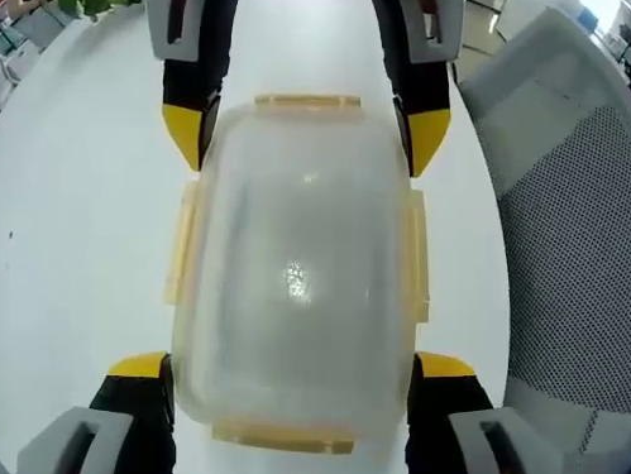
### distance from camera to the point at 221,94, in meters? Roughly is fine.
0.24 meters

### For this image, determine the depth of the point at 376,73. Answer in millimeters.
247 millimeters

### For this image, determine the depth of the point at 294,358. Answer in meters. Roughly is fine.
0.11 meters

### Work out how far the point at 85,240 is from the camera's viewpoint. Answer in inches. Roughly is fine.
8 inches

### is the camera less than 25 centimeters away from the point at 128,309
yes

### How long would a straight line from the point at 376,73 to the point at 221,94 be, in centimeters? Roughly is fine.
17 centimeters

